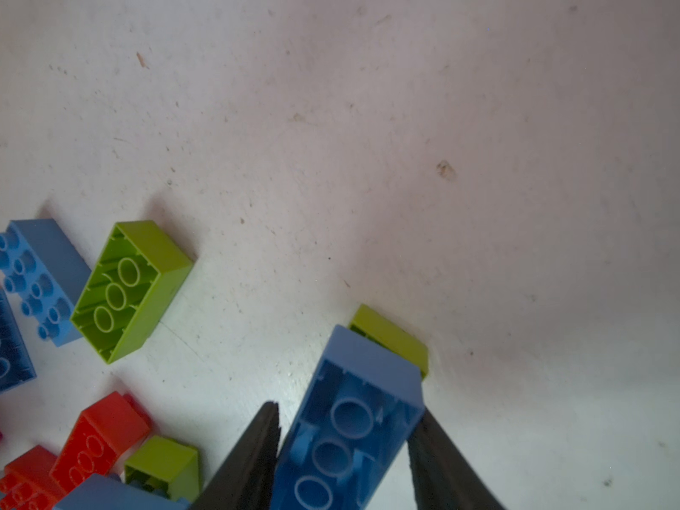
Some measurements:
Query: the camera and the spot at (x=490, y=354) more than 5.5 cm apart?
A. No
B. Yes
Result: B
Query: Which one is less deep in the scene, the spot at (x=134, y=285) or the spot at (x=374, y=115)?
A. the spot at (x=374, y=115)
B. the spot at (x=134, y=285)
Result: A
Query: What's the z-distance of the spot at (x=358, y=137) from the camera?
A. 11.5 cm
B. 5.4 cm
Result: A
